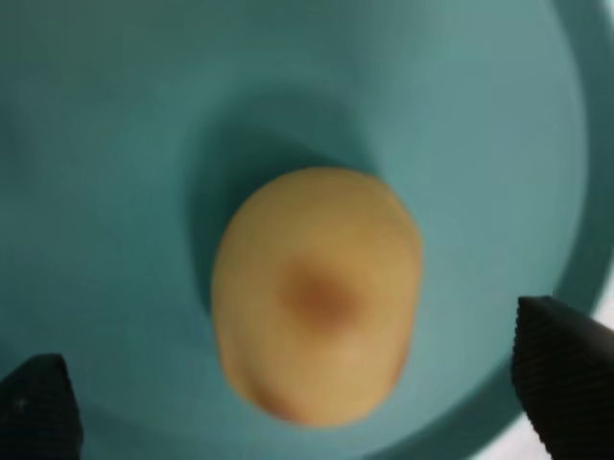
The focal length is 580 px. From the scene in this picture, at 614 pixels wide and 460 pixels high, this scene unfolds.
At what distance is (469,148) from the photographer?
7.55 inches

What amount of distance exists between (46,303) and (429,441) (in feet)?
0.481

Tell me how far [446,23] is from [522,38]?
2.7cm

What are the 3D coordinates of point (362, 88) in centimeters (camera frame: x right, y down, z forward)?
(1.8, -4.5, 18.0)

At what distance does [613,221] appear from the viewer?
206mm

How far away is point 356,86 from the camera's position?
18.0cm

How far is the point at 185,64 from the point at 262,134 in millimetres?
31

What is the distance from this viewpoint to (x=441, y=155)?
19.1 centimetres

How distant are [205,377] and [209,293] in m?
0.032

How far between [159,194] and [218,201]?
0.018m

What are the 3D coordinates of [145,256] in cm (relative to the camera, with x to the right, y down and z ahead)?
(-5.2, 0.7, 19.0)

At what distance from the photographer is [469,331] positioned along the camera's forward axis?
21.6 cm

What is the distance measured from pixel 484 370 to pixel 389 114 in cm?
10.6

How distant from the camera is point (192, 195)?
0.609ft

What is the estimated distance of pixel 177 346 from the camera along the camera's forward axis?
0.660 ft

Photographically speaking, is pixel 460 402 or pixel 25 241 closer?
pixel 25 241

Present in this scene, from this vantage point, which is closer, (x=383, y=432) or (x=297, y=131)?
(x=297, y=131)

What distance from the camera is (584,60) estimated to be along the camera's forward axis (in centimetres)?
19.0

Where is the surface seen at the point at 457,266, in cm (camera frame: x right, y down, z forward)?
(5.4, 1.2, 20.5)

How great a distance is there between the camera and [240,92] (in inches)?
6.96
